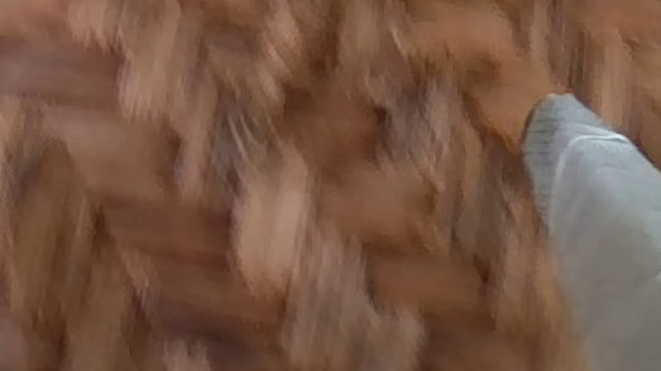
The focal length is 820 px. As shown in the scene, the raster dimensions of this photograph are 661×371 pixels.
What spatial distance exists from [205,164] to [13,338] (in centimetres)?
5.1

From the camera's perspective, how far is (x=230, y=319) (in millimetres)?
164

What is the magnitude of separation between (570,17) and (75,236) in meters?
0.12

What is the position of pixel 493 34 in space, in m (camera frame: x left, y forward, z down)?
(-0.034, 0.183, -0.033)

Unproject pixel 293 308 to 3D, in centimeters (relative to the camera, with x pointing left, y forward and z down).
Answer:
(0.8, 16.7, 2.5)

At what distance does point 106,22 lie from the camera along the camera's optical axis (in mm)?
162

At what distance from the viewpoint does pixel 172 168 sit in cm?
16.3

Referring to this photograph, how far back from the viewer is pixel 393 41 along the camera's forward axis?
17.7cm

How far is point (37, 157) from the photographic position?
15.6 centimetres

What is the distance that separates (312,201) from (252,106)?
0.02m

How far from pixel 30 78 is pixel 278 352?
7.5cm

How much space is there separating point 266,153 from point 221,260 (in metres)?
0.02

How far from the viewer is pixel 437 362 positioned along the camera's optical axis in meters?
0.17

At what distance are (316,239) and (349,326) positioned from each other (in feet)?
0.06

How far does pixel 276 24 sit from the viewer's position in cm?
17.1

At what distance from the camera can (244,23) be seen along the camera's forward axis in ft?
0.55

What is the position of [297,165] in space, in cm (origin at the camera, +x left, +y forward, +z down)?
(0.7, 16.9, -0.4)

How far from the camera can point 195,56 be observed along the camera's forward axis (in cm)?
16.6
